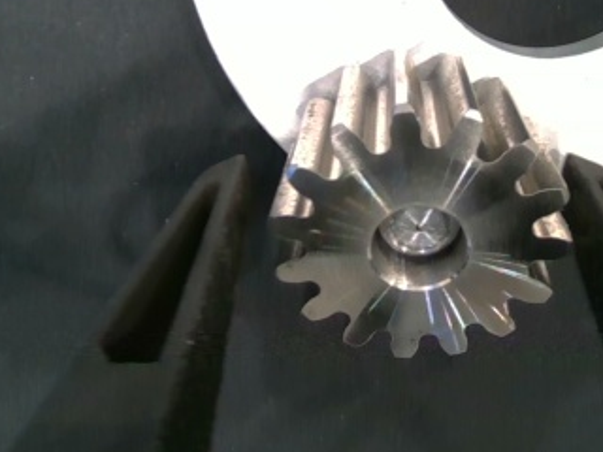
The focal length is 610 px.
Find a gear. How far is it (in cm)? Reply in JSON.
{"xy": [421, 193], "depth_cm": 10.0}
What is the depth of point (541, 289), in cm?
10.8
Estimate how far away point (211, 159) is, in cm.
14.0
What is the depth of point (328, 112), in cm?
11.6
